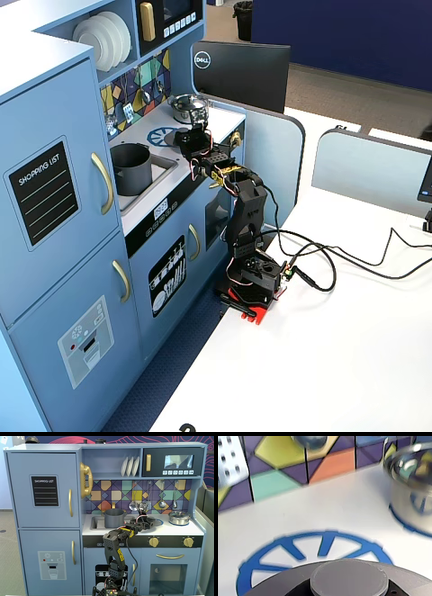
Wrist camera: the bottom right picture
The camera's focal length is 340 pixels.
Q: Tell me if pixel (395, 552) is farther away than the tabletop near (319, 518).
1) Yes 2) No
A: 2)
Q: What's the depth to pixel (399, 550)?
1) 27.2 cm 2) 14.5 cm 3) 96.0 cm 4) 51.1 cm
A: 1)
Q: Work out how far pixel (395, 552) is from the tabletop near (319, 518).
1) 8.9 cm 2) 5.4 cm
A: 1)
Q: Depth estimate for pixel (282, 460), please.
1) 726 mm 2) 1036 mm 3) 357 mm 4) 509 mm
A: 3)
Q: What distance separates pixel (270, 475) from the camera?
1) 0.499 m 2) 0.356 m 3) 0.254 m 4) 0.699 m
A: 2)
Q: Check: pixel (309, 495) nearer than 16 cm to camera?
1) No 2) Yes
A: 1)
